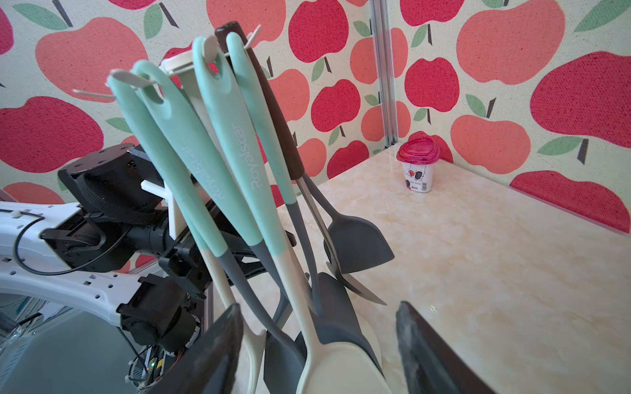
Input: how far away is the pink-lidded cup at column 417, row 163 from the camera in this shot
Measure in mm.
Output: ~512 mm.
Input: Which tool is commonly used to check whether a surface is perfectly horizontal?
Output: A spirit level
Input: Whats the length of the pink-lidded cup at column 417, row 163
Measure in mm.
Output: ~128 mm.
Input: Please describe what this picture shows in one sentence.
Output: A set of kitchen utensils, several with mint-green handles, hangs in front of a robotic gripper's dark fingers above a pale marbled surface, with a small pink-lidded cup and apple-patterned walls behind.
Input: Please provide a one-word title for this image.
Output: Utensils
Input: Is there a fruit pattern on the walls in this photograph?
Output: Yes, there is.
